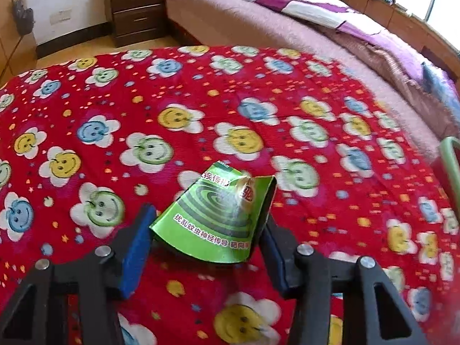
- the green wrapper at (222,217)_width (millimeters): 46
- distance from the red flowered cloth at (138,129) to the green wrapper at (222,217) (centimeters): 10.7
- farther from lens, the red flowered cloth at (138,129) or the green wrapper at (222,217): red flowered cloth
